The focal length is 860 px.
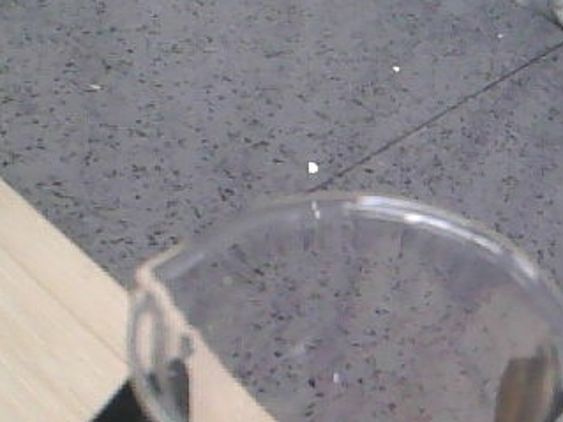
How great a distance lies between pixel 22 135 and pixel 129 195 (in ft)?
0.15

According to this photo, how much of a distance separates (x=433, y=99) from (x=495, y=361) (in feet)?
1.02

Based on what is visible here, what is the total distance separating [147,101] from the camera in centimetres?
35.4

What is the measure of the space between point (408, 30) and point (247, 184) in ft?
0.54

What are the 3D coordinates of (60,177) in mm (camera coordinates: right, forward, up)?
(-77, 311, 12)

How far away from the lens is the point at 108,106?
0.35m

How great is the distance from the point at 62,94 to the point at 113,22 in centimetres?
6.1

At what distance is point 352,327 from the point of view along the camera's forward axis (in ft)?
0.38

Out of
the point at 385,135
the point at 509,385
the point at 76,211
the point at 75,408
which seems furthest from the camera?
the point at 385,135

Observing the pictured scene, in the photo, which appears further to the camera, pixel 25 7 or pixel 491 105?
pixel 491 105

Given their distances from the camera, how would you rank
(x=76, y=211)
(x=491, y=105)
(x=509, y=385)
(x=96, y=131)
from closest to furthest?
(x=509, y=385)
(x=76, y=211)
(x=96, y=131)
(x=491, y=105)

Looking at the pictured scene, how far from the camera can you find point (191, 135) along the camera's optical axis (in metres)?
0.34

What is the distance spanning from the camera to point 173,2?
416 mm

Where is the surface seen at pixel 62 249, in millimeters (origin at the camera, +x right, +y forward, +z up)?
(-64, 261, -11)

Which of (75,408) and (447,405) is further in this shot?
(75,408)

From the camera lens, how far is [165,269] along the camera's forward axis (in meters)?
0.11

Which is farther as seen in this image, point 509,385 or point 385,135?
point 385,135

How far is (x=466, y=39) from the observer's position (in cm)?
45.5

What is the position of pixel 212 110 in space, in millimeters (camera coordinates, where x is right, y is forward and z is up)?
(-28, 359, 42)

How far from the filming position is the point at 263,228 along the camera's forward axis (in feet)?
0.36

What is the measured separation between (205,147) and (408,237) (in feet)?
0.78

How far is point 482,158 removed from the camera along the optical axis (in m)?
0.38

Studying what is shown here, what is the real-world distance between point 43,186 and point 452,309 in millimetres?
223
